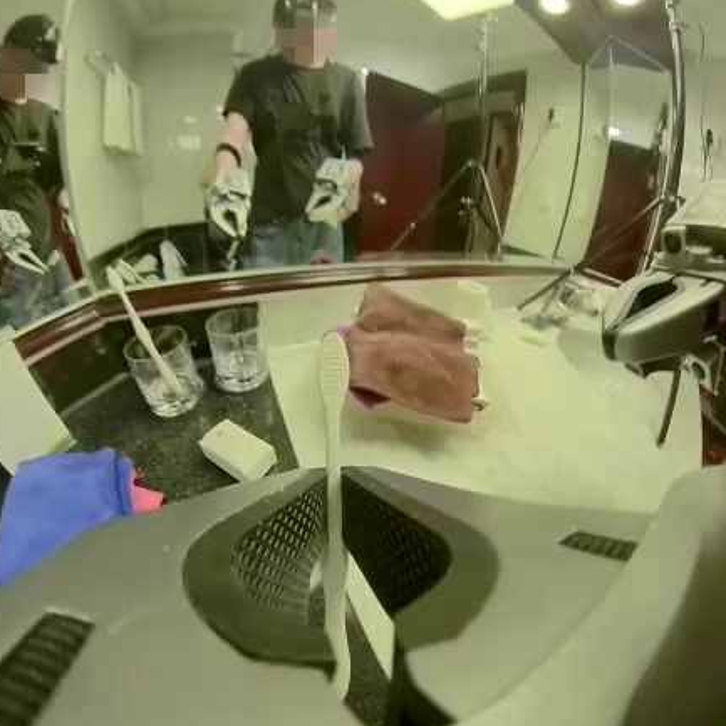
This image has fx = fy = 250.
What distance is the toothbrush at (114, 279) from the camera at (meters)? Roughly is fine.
Approximately 0.26 m.
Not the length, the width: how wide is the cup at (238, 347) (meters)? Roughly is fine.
0.07 m, roughly.
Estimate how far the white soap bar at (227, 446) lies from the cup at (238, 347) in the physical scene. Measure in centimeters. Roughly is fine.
That's roughly 13 cm.
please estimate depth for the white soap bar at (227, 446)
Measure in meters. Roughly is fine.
The depth is 0.23 m.
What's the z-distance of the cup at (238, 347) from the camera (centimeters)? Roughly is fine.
It's 31 cm away.
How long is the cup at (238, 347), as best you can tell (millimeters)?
Roughly 119 mm at its longest.
